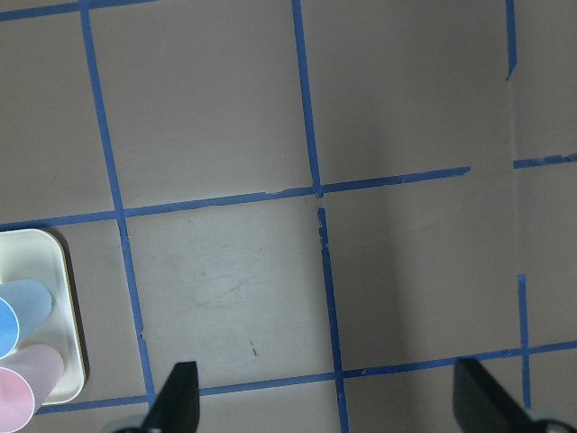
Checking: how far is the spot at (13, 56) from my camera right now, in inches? 18.6 inches.
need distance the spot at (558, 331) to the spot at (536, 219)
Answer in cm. 15.0 centimeters.
